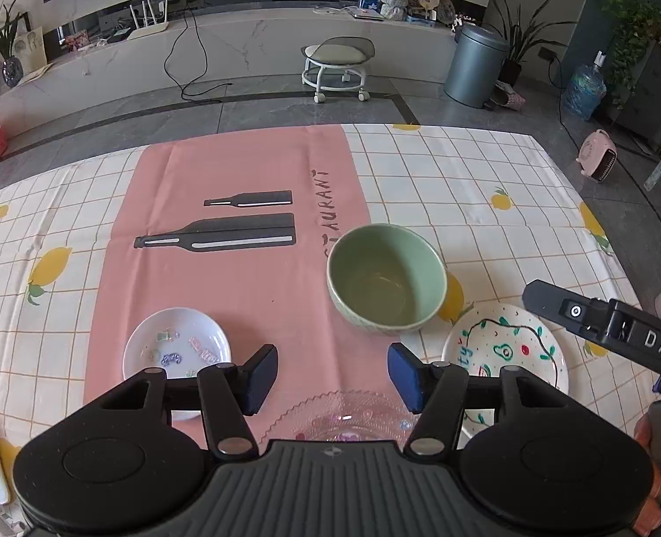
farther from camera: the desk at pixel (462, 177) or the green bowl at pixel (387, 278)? The desk is further away.
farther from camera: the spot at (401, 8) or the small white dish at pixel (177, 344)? The spot at (401, 8) is further away.
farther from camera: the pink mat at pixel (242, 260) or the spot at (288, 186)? The spot at (288, 186) is further away.
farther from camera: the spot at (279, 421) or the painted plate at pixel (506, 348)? The painted plate at pixel (506, 348) is further away.
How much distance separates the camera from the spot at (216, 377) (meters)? Approximately 0.092 m.
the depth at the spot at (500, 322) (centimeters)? About 28.4 cm from the camera.
